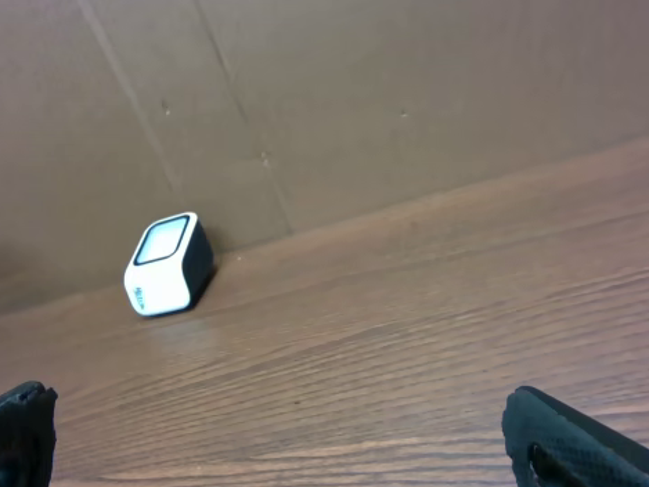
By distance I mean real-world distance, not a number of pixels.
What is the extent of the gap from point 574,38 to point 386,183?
264 millimetres

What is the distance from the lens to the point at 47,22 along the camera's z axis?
1.820ft

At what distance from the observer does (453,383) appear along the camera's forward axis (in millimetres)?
326

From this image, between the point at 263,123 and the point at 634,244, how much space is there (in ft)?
1.396

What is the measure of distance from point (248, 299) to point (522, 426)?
460mm

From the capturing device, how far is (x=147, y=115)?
0.601 m

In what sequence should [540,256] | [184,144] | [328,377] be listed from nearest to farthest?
1. [328,377]
2. [540,256]
3. [184,144]

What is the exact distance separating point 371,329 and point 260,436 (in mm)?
133

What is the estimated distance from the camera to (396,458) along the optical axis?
288 millimetres

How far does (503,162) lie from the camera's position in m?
0.589

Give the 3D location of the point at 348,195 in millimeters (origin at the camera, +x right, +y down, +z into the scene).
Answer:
(32, -66, 628)

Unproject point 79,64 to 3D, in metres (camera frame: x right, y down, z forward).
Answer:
(-0.329, -0.241, 0.576)

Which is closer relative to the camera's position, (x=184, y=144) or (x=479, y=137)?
(x=479, y=137)

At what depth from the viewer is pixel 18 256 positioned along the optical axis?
0.738m

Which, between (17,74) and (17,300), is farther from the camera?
(17,300)

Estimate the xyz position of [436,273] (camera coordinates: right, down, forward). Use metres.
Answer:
(0.110, 0.030, 0.454)

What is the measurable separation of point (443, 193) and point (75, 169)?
537mm

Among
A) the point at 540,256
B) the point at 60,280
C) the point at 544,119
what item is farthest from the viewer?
the point at 60,280

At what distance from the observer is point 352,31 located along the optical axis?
0.532 meters

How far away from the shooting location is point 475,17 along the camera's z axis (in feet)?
1.692

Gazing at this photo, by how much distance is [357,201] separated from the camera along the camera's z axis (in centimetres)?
63.2

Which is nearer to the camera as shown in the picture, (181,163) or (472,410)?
(472,410)

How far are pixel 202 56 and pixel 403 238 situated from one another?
1.116 ft
